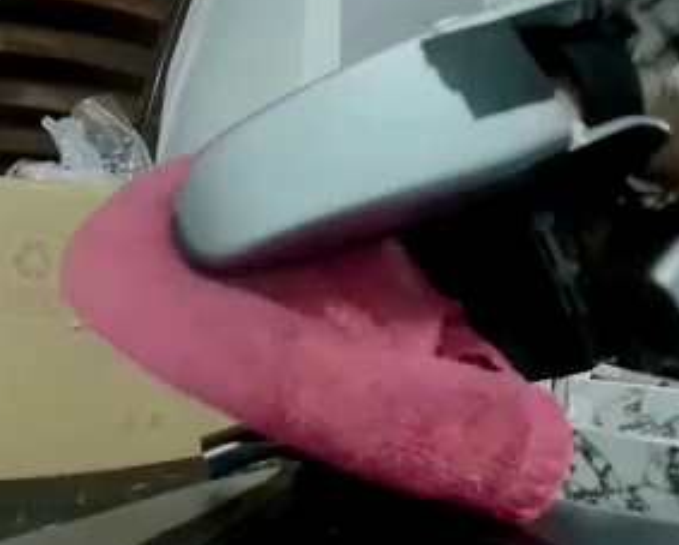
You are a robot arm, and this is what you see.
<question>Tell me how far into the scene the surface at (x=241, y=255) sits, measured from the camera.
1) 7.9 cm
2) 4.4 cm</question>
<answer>1</answer>
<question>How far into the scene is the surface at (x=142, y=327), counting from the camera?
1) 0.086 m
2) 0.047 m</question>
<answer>1</answer>
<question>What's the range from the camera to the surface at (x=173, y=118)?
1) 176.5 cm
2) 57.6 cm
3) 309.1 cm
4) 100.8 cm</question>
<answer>1</answer>
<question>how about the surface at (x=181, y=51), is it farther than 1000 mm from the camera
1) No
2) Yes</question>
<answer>2</answer>
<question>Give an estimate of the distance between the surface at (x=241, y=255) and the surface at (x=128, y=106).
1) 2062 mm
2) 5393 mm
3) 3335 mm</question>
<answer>1</answer>
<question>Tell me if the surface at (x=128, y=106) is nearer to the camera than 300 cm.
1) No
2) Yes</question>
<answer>2</answer>
